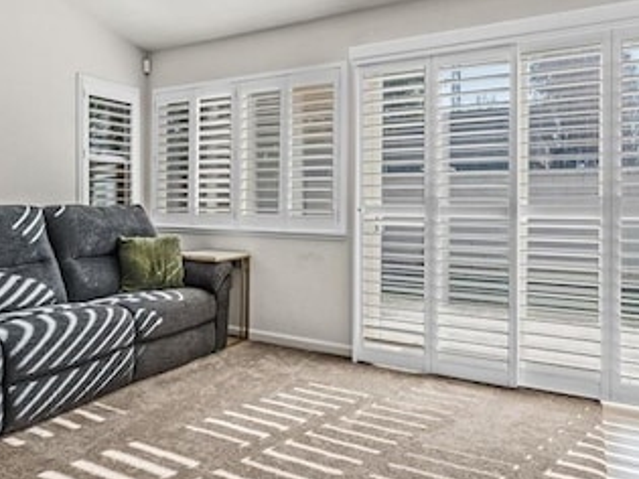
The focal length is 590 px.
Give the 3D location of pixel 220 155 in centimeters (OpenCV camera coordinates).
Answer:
(-80, -68, 462)

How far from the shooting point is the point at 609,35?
3.23 m

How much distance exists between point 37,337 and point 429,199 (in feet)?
7.74

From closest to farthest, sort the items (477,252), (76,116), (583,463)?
(583,463), (477,252), (76,116)

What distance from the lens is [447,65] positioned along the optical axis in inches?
144

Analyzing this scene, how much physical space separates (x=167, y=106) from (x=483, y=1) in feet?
8.56

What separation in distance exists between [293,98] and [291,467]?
8.73ft

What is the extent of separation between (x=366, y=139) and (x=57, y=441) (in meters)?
2.54

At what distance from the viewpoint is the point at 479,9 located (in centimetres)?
360

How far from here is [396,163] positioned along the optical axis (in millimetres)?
3834

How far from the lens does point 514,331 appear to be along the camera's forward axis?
356cm

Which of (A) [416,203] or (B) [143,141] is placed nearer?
(A) [416,203]

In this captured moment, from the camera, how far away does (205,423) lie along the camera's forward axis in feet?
9.58

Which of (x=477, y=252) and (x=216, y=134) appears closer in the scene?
(x=477, y=252)

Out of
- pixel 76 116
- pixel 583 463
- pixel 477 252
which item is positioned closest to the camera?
pixel 583 463

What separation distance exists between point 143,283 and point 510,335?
7.63 feet

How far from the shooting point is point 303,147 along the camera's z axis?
4.27 metres

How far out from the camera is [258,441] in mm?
2745

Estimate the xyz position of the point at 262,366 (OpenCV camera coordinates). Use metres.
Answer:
(-0.39, 0.82, 3.91)

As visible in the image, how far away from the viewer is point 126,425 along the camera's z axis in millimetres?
2857

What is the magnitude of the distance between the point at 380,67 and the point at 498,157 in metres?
0.96

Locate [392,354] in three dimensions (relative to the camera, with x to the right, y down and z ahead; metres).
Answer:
(0.45, 0.73, 3.97)

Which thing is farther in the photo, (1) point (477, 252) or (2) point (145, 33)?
(2) point (145, 33)
